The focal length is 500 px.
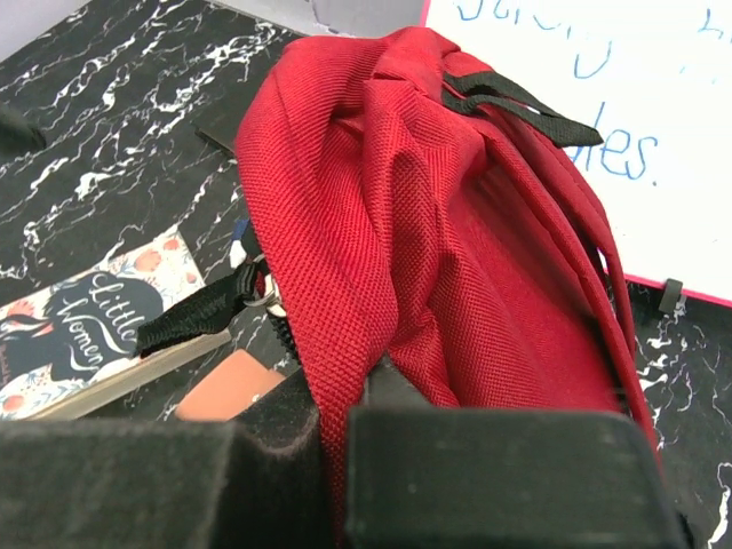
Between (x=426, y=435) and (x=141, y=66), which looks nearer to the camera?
(x=426, y=435)

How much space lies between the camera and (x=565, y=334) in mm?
182

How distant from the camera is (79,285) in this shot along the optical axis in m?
0.473

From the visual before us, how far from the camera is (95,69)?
667mm

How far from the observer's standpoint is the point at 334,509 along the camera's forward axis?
8.4 centimetres

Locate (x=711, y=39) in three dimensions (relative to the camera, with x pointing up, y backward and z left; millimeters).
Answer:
(196, -404, -288)

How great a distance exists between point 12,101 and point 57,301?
0.342 m

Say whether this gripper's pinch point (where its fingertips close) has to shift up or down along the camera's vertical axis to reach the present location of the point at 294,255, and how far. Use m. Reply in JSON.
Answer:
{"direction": "up", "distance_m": 0.023}

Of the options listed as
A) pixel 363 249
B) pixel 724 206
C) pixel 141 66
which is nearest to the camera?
pixel 363 249

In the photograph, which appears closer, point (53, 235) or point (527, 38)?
point (527, 38)

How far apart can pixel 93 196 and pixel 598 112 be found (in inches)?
20.85

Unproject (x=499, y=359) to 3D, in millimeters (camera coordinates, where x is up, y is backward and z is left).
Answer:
(-24, -140, -38)

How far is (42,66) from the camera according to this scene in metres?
0.669

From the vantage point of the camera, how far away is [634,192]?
444mm

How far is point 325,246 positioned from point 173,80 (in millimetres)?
651

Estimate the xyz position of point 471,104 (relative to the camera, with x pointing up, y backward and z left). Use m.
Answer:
(0.061, -0.178, -0.038)

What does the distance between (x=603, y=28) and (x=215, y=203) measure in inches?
16.35

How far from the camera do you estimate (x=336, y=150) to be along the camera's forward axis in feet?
0.434

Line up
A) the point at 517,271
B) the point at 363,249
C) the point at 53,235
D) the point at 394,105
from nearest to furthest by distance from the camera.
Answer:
the point at 363,249, the point at 394,105, the point at 517,271, the point at 53,235

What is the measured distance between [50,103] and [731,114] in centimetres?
74.7

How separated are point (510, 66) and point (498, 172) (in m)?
0.332

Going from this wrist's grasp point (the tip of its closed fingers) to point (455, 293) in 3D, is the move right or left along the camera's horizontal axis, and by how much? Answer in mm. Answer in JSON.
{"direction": "right", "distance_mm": 29}

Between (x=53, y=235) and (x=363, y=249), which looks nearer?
(x=363, y=249)

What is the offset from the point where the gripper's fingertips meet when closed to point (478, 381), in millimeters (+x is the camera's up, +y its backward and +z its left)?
(-10, 13, -35)

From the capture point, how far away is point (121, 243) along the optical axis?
20.65 inches

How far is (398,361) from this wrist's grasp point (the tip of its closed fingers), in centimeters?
2.6

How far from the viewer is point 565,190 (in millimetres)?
195
